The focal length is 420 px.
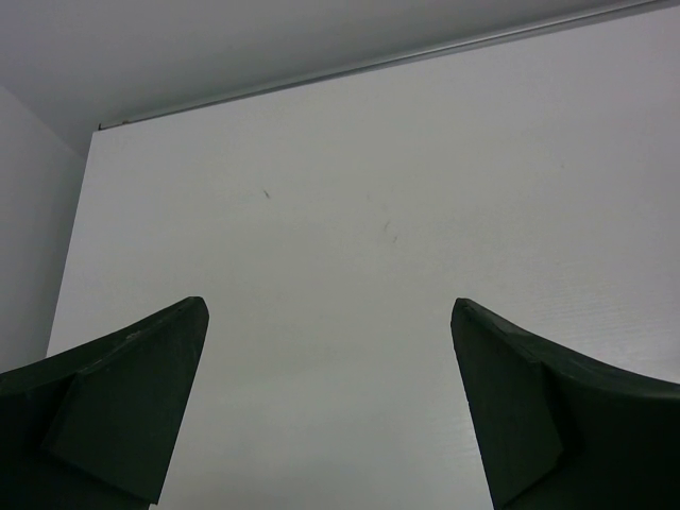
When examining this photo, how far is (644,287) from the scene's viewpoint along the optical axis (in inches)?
13.13

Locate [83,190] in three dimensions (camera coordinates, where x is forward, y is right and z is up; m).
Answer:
(0.510, -0.318, 0.072)

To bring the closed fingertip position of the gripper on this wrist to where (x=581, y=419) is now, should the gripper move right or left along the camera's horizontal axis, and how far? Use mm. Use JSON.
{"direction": "right", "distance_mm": 47}

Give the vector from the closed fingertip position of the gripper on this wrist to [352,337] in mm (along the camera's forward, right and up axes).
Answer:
(212, 15, -60)

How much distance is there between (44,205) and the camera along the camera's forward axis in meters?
0.565

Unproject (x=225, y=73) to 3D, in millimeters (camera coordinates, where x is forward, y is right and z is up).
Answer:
(559, -155, 235)

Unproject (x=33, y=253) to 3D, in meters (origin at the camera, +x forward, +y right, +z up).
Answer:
(0.530, -0.396, -0.006)

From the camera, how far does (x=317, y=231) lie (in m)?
0.422

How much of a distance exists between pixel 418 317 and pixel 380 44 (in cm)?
37.3

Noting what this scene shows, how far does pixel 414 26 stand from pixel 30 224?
55.7 centimetres

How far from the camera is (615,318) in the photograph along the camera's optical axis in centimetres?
32.7

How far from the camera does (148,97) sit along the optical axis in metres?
0.578

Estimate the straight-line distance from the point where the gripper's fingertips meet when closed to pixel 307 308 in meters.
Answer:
0.237

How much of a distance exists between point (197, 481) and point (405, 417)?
173 mm

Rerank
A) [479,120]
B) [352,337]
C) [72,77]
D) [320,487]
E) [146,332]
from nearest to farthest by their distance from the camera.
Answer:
1. [146,332]
2. [320,487]
3. [352,337]
4. [479,120]
5. [72,77]

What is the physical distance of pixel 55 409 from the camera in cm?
7.2

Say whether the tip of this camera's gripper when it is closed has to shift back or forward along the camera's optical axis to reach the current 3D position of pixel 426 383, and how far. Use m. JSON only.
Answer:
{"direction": "forward", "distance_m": 0.181}

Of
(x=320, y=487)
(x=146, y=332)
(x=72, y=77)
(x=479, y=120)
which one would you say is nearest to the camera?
(x=146, y=332)

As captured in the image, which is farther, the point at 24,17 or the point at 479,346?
the point at 24,17

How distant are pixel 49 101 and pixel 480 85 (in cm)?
56.9

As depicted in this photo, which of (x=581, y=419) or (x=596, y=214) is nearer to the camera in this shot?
(x=581, y=419)

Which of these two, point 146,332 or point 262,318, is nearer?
point 146,332

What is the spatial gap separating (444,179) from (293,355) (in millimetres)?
228

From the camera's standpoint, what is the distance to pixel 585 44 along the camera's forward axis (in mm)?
473

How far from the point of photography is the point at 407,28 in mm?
528

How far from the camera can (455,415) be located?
1.035 ft

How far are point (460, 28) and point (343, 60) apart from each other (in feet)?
0.506
